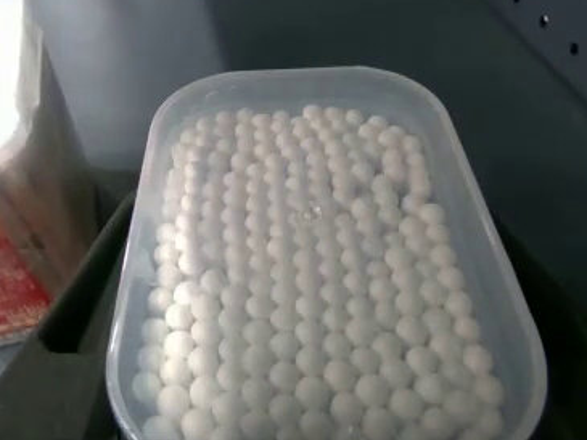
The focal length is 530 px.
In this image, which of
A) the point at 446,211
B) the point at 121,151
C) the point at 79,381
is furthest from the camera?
the point at 121,151

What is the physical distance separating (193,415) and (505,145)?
197mm

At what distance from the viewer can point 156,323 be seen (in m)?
0.086

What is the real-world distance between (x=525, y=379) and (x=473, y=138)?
171mm

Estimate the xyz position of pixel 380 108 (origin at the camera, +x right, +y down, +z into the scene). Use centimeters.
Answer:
(1.9, -2.5, 11.8)

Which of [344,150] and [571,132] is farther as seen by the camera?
[571,132]

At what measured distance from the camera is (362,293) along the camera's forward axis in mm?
91

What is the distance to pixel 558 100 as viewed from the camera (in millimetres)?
251

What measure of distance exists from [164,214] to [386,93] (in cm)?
5.5

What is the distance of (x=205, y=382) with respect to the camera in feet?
0.262

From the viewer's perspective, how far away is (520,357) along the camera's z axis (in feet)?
0.269

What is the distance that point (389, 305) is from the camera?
0.292 feet

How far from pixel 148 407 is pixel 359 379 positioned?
0.032 metres

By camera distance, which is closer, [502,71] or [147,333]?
[147,333]

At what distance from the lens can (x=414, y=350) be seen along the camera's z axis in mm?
84

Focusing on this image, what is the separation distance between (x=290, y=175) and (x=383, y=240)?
2.2cm

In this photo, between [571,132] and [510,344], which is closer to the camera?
[510,344]

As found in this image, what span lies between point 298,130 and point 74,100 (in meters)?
0.181

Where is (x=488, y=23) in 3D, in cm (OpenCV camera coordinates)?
(10.5, -10.8, 29.5)

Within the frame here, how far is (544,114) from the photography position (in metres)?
0.245

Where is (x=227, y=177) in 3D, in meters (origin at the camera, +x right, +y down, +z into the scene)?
(-0.013, -0.009, 0.105)

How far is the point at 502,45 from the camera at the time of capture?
28.1 cm

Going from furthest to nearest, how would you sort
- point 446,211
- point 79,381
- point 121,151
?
point 121,151 > point 446,211 > point 79,381
